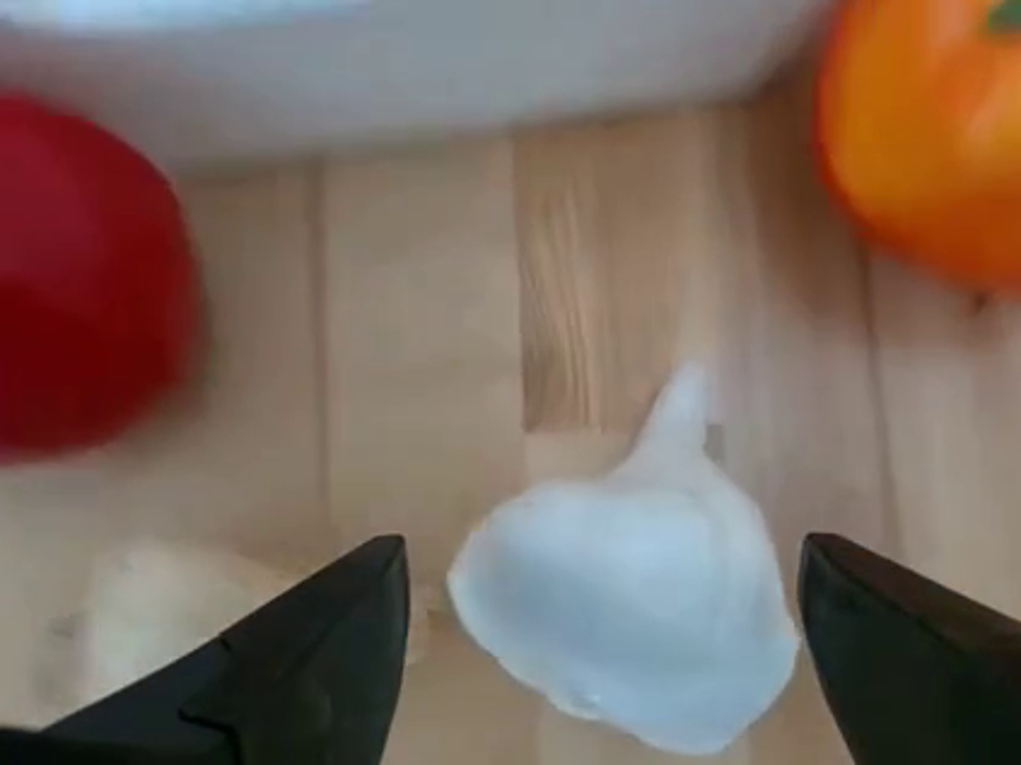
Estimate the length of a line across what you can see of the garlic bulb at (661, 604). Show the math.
Real span ≈ 5.0 cm
Opposite edges: (569, 481), (751, 722)
Apparent span = √((751 - 569)² + (722 - 481)²) = 302 px
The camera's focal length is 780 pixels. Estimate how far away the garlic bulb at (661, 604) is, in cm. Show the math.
Distance from the camera = focal length × real span / apparent span = 780 × 5.0 / 302 = 12.9 cm
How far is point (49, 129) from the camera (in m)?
0.130
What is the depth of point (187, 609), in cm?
13.5
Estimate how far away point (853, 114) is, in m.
0.141
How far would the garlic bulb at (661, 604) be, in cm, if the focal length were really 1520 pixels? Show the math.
Distance from the camera = focal length × real span / apparent span = 1520 × 5.0 / 302 = 25.2 cm
